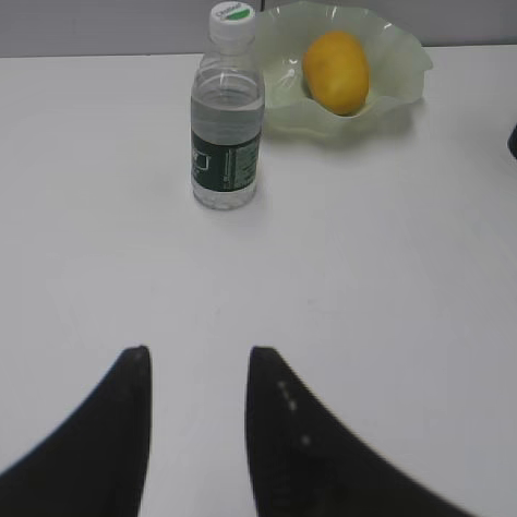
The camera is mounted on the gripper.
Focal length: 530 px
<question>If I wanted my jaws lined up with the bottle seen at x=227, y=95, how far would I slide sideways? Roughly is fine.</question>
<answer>right by 3 centimeters</answer>
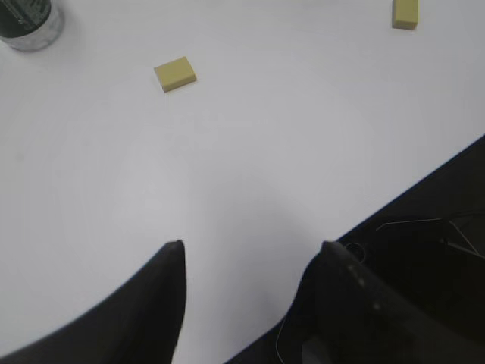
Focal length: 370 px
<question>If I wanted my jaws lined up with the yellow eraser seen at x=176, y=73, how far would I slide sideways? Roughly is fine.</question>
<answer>left by 6 centimeters</answer>
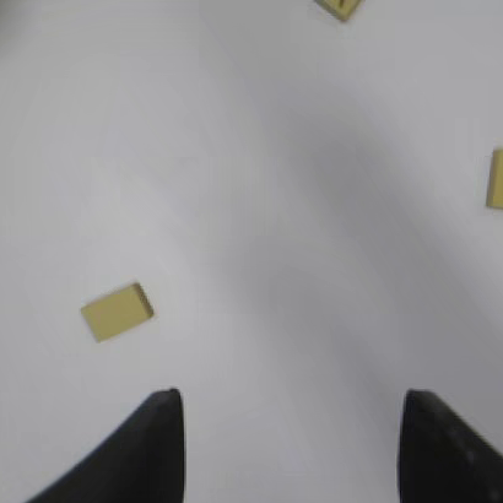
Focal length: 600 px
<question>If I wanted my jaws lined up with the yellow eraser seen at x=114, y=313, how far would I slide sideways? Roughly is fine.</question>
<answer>left by 9 centimeters</answer>
